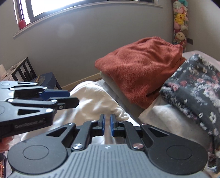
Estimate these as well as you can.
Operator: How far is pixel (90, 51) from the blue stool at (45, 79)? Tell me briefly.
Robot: The 3D distance between pixel (90, 51) and the blue stool at (45, 79) comes to 631 mm.
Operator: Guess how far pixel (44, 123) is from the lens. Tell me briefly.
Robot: The camera is separated from pixel (44, 123) by 94 mm.
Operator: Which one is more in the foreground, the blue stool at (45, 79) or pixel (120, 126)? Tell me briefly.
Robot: The nearer to the camera, of the blue stool at (45, 79) and pixel (120, 126), is pixel (120, 126).
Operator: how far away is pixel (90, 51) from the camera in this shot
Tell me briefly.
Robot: Along the camera's viewing axis, pixel (90, 51) is 1081 mm out.
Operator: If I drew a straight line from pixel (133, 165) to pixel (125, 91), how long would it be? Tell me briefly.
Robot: The Euclidean distance from pixel (133, 165) to pixel (125, 91) measures 203 mm.
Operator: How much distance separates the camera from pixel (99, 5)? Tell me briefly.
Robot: The range from the camera to pixel (99, 5) is 786 mm.
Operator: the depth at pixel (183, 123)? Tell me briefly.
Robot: Pixel (183, 123) lies at roughly 137 mm from the camera.
